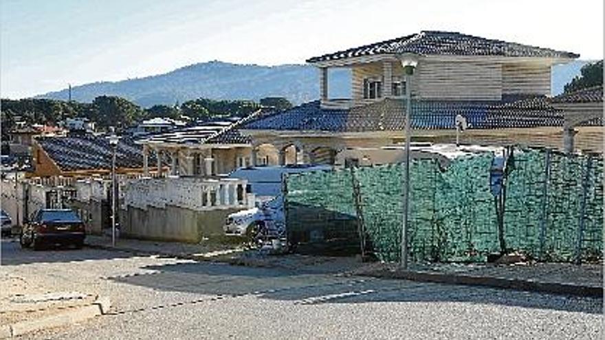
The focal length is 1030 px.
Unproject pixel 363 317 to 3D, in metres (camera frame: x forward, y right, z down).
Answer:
(13.04, 0.77, 1.86)

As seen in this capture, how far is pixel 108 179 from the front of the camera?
140 ft

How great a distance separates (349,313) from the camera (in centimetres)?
1352

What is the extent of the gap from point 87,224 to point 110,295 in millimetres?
24305

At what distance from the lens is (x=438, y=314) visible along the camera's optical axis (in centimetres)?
1301

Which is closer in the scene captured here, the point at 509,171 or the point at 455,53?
the point at 509,171

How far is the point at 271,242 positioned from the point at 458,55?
21.0m

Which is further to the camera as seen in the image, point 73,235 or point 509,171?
point 73,235

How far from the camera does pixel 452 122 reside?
40.8 meters

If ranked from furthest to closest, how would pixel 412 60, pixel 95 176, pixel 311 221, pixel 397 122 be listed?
pixel 95 176
pixel 397 122
pixel 311 221
pixel 412 60

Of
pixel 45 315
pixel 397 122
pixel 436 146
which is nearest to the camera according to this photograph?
pixel 45 315

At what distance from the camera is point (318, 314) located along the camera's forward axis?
13516mm

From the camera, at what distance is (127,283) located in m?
19.9

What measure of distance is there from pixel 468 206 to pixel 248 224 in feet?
32.5

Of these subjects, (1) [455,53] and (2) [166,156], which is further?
(2) [166,156]

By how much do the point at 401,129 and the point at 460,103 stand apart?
18.0 ft

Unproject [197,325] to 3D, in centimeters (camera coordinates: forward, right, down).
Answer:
(1328, -135, 199)

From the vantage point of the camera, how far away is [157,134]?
56.2m

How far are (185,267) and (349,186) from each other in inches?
170

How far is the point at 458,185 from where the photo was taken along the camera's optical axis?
19578mm

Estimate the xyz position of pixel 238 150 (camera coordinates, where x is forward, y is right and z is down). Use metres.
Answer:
(52.03, -3.20, -1.00)

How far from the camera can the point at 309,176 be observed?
2253cm

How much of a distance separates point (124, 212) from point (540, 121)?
668 inches
